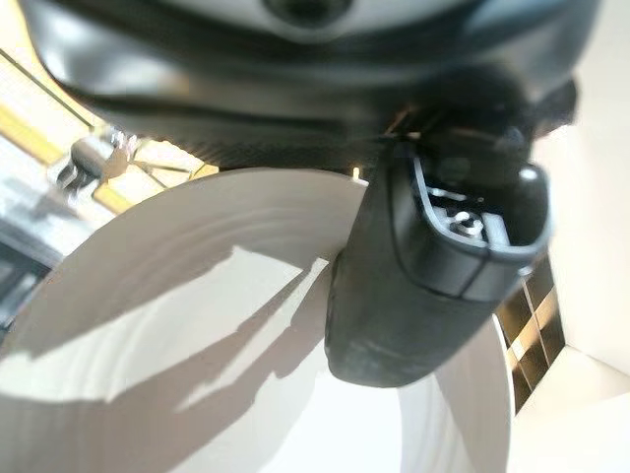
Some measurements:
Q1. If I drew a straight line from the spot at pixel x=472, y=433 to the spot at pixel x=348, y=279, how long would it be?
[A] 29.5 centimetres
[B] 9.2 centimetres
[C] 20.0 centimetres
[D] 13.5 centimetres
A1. B

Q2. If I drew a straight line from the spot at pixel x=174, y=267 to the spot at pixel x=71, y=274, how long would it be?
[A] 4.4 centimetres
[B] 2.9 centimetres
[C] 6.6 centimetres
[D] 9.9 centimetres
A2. B

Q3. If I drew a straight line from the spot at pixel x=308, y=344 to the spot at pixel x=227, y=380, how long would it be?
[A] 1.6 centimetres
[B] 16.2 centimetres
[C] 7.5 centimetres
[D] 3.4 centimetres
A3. D

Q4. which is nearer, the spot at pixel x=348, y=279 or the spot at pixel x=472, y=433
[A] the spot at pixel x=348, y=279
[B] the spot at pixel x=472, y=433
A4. A

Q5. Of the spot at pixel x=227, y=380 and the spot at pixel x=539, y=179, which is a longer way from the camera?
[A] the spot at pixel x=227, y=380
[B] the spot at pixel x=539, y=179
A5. A

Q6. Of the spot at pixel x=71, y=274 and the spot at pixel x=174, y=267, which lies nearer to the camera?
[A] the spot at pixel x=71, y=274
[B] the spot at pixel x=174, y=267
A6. A

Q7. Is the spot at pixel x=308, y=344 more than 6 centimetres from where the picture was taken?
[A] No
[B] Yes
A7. B

